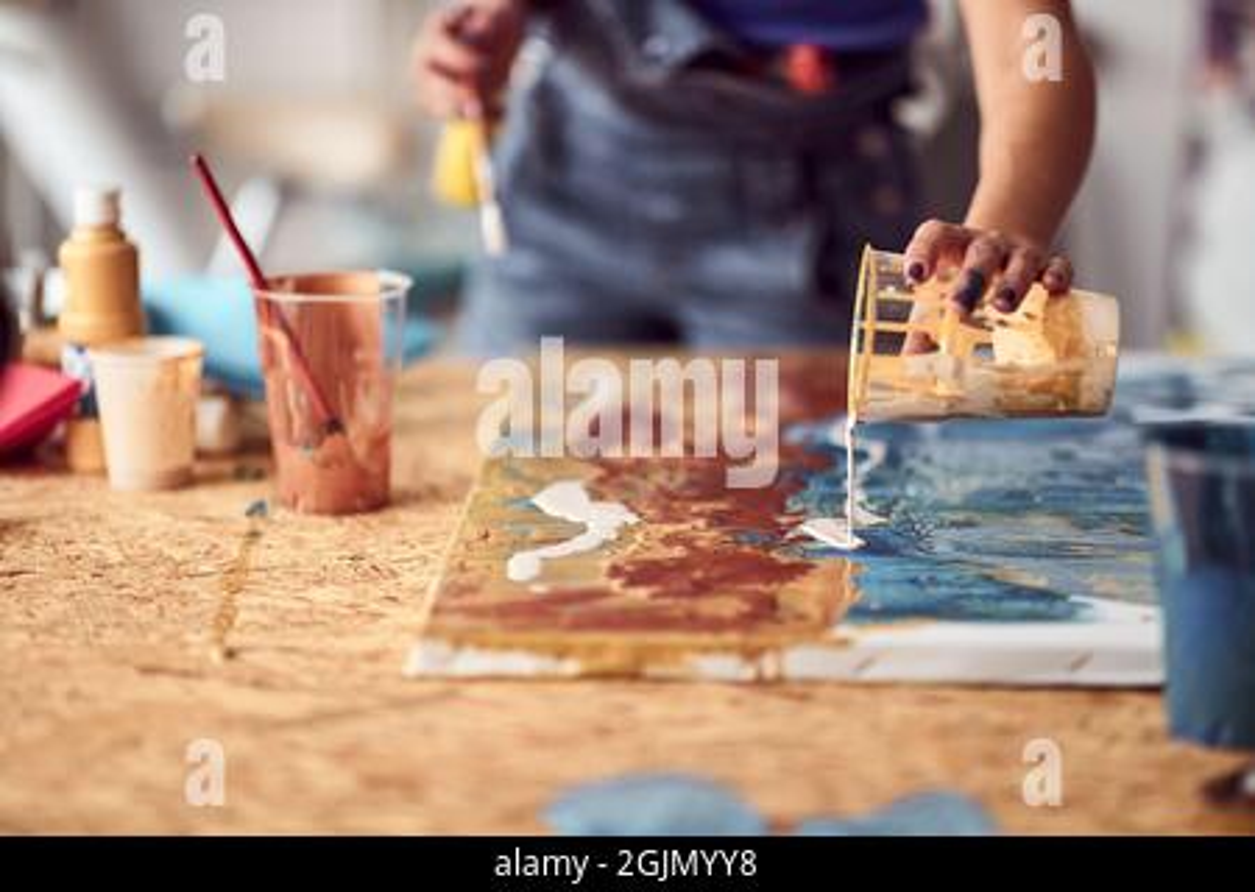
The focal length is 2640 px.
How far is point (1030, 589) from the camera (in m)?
1.117
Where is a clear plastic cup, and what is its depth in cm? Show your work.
Pixel: (977, 352)
Edge pixels: (852, 341), (1114, 360)
Size in pixels = √((1114 - 852)² + (360 - 341)²) = 263 px
True size ≈ 11.5 cm
Depth = focal length × true size / size in pixels = 2640 × 11.5 / 263 = 115.4 cm
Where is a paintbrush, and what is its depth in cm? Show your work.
Pixel: (266, 305)
Edge pixels: (196, 154), (333, 433)
Size in pixels = √((333 - 196)² + (433 - 154)²) = 311 px
True size ≈ 15.0 cm
Depth = focal length × true size / size in pixels = 2640 × 15.0 / 311 = 127.3 cm
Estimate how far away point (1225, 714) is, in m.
0.988
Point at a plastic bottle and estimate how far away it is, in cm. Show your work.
Pixel: (96, 308)
Edge pixels: (82, 472), (104, 188)
Size in pixels = √((104 - 82)² + (472 - 188)²) = 285 px
True size ≈ 15.0 cm
Depth = focal length × true size / size in pixels = 2640 × 15.0 / 285 = 138.9 cm
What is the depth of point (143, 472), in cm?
133.3
